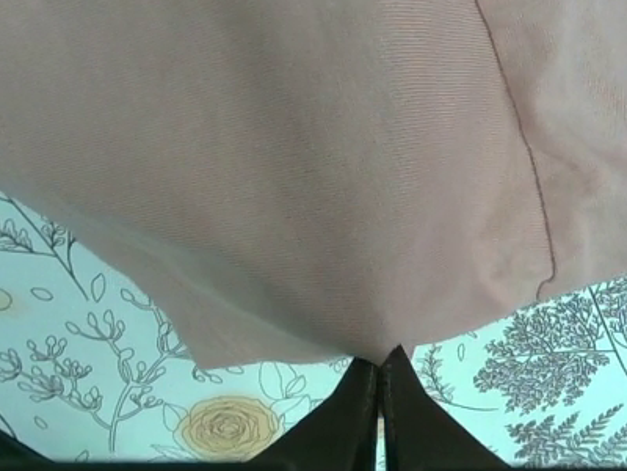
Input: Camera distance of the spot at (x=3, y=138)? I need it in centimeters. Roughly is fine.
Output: I'd say 17 centimeters.
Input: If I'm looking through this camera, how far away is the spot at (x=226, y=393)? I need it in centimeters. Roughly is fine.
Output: It's 23 centimeters away.
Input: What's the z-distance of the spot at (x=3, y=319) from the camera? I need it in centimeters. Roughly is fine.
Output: Depth: 21 centimeters.
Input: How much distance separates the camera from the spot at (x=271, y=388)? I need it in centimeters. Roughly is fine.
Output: Somewhere near 24 centimeters.
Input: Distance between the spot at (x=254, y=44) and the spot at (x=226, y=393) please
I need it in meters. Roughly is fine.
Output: Roughly 0.13 meters in a straight line.
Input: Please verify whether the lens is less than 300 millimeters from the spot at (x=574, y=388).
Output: yes
